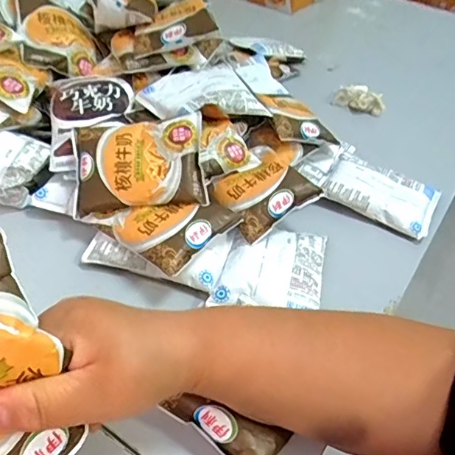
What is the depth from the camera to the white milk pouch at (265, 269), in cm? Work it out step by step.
Opposite edges: (208, 296), (320, 300)
Real size across the view ≈ 10.6 cm
Apparent size = sqrt((320 - 208)^2 + (300 - 296)^2) = 112 px
Focal length ≈ 480 px
Depth = focal length * real size / apparent size = 480 * 10.6 / 112 = 45.4 cm
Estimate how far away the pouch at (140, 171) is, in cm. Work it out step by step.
Opposite edges: (77, 171), (198, 158)
Real size across the view ≈ 11.9 cm
Apparent size = sqrt((198 - 77)^2 + (171 - 158)^2) = 122 px
Depth = focal length * real size / apparent size = 480 * 11.9 / 122 = 46.8 cm
